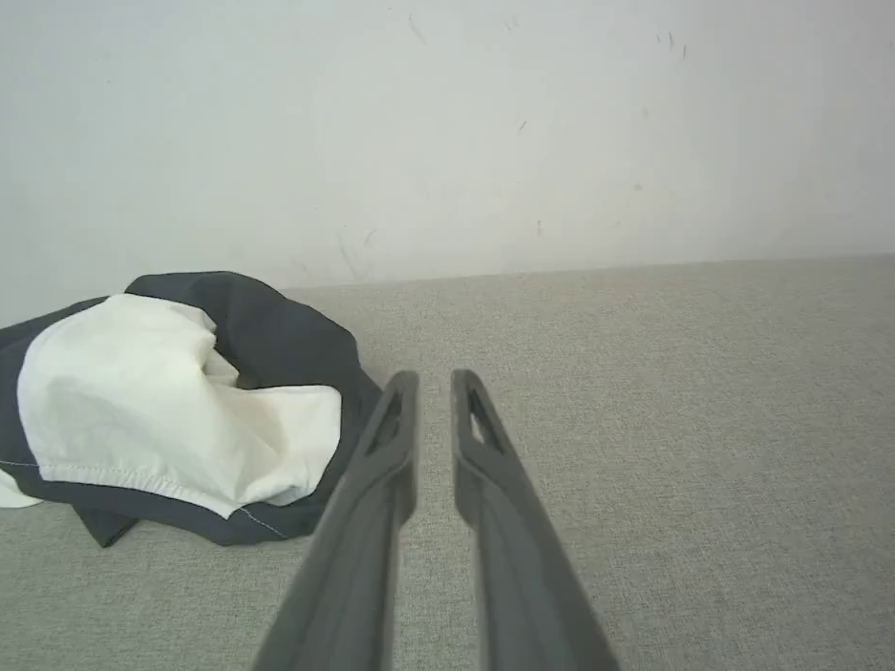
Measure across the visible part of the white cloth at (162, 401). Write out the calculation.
Physical size ~ 16.3 cm
Endpoints: (20, 372), (338, 439)
Apparent size = sqrt((338 - 20)**2 + (439 - 372)**2) = 325 px
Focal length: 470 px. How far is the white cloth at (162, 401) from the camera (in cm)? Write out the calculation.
Distance from the camera = focal length * physical size / apparent size = 470 * 16.3 / 325 = 23.6 cm
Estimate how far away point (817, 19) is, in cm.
49.1
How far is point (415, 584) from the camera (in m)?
0.223
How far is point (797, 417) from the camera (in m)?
0.289
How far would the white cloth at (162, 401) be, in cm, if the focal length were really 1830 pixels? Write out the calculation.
Distance from the camera = focal length * physical size / apparent size = 1830 * 16.3 / 325 = 91.8 cm
